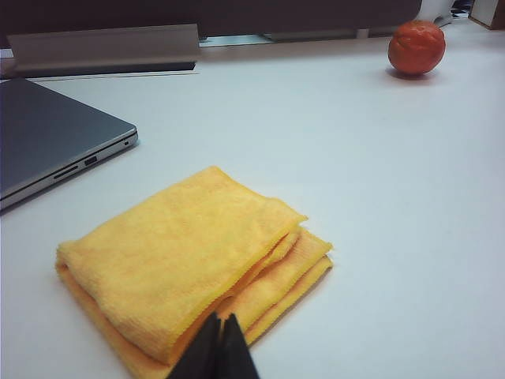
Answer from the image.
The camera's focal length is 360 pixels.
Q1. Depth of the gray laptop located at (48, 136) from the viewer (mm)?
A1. 409

